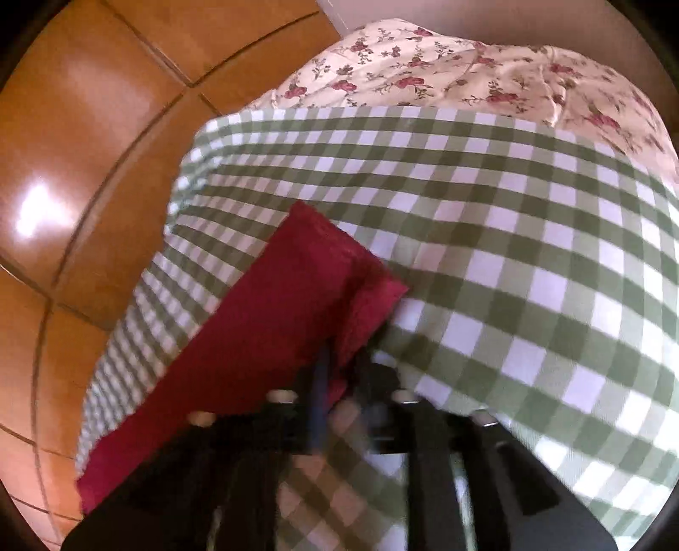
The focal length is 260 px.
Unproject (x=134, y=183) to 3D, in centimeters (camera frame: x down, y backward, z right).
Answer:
(-16.1, -29.7, -32.1)

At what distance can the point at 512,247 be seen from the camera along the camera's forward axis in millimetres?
108

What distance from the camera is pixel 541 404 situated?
0.244 ft

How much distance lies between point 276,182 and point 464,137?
0.560ft

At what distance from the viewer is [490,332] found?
0.099 meters

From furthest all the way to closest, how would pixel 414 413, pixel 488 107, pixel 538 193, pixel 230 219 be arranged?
pixel 230 219
pixel 488 107
pixel 538 193
pixel 414 413

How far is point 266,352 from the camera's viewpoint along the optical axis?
159 mm

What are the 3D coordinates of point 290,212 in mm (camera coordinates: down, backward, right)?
(-57, -199, -38)

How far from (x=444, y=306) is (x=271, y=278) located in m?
0.118

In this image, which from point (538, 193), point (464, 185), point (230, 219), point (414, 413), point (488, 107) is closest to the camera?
point (414, 413)

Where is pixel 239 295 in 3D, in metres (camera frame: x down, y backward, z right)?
(0.007, -0.189, -0.074)

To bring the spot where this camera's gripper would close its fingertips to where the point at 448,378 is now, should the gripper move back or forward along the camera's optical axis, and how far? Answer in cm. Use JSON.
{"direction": "back", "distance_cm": 2.7}

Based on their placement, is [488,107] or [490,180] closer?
[490,180]

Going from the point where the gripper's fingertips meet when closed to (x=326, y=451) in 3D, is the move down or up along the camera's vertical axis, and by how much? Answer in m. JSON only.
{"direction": "down", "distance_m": 0.048}

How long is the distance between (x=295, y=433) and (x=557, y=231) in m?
0.146

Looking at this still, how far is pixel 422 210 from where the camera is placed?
0.146 meters

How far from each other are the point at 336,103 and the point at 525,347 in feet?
1.035

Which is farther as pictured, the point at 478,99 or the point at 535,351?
the point at 478,99

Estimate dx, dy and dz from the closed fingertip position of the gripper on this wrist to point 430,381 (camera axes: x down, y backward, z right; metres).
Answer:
(0.006, 0.023, 0.040)

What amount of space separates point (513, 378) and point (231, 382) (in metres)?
0.165

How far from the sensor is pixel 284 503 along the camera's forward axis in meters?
0.106

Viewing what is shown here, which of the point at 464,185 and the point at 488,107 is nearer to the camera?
the point at 464,185

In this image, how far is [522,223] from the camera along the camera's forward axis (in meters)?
0.109

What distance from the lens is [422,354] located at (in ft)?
0.373

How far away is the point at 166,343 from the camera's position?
21.9cm

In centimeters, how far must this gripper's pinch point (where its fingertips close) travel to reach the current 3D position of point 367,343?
1.6

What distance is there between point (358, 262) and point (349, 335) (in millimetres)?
47
